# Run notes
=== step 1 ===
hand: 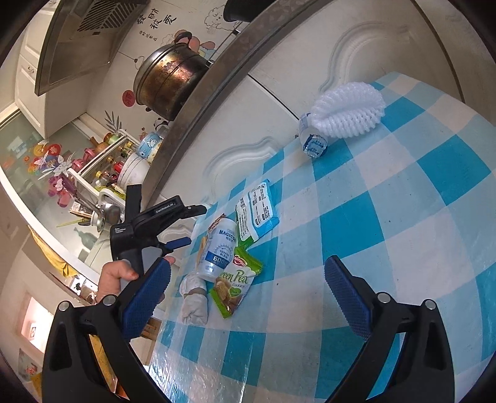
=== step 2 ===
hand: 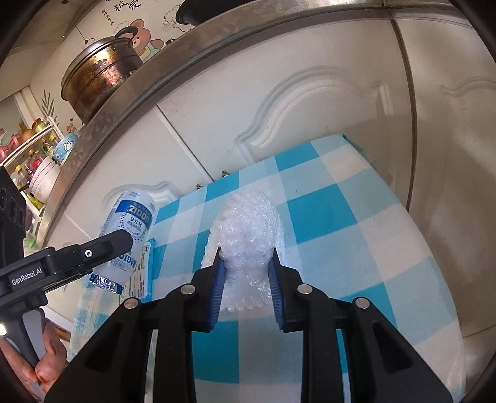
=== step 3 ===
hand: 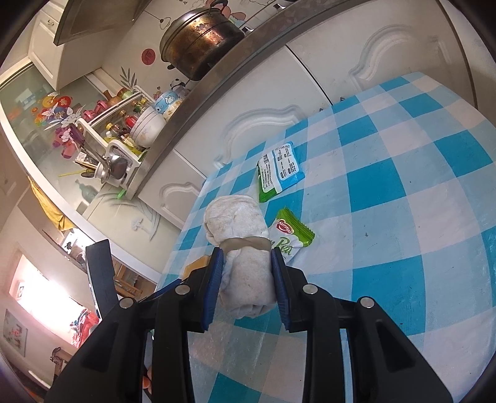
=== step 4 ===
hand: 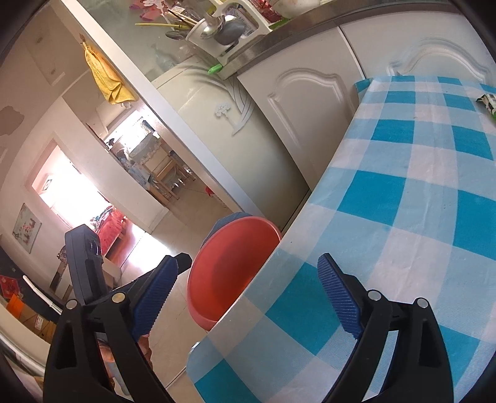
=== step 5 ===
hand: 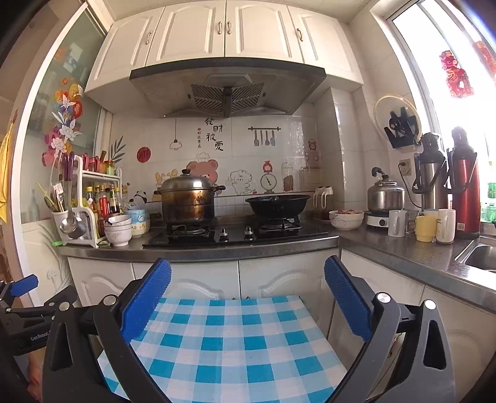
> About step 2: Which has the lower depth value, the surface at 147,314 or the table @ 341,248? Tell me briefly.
The surface at 147,314, it seems.
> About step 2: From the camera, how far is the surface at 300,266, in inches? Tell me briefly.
About 5.6 in.
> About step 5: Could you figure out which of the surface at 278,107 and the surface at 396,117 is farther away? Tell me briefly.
the surface at 278,107
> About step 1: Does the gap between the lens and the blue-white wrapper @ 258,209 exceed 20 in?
No.
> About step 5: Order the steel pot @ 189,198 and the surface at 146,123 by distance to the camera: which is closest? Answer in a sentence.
The nearer one is the steel pot @ 189,198.
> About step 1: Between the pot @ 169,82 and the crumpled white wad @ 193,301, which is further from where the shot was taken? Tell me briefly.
the pot
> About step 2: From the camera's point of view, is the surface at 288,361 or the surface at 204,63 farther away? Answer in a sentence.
The surface at 204,63 is farther.
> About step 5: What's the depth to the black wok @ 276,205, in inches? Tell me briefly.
31.8 in, roughly.
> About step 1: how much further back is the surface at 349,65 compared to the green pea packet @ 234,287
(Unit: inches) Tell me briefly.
Roughly 1.6 in.
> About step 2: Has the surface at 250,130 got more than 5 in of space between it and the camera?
Yes.
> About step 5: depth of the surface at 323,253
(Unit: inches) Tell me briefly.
Approximately 27.3 in.
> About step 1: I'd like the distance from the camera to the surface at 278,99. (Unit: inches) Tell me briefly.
12.2 in from the camera.
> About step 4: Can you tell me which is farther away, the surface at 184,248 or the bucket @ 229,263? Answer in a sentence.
The surface at 184,248 lies farther out.
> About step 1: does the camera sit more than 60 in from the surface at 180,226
No.
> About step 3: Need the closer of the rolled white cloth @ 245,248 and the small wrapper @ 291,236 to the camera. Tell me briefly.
The rolled white cloth, I think.
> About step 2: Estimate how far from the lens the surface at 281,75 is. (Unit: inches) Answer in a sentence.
The surface at 281,75 sits about 8.3 in away.
